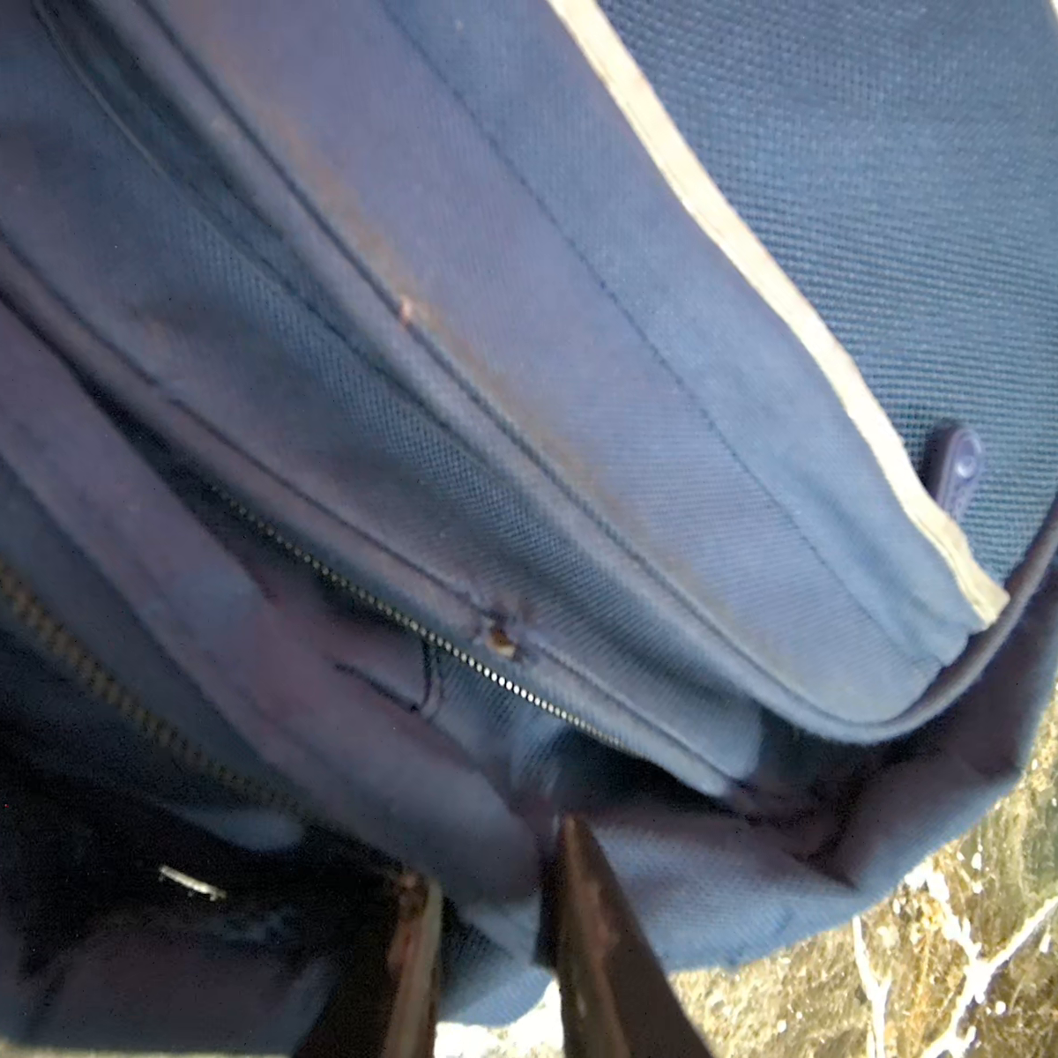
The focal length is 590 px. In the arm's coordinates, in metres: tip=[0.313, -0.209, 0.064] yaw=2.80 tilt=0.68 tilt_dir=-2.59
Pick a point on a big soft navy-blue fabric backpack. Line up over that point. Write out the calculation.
Big soft navy-blue fabric backpack: at (365, 435)
Going straight down, the gripper lands at: (495, 849)
Error right in the picture ≈ -0.022 m
Error up in the picture ≈ 0.060 m
Picture right, in the arm's axes = (cos(yaw), sin(yaw)) = (cos(2.80), sin(2.80)) = (-0.942, 0.335)
Picture up, in the arm's axes = (-sin(yaw), cos(yaw)) = (-0.335, -0.942)
Move = error right × picture right + error up × picture up = -0.022 × (-0.942, 0.335) + 0.060 × (-0.335, -0.942) = (0.001, -0.064) m
Goal = tip + move = (0.313, -0.209) + (0.001, -0.064) = (0.314, -0.273) m
Distance to move = √(0.001² + (-0.064)²) = 0.064 m
Already lined up (within 0.02 m)? 0.064 ≥ 0.02, so no
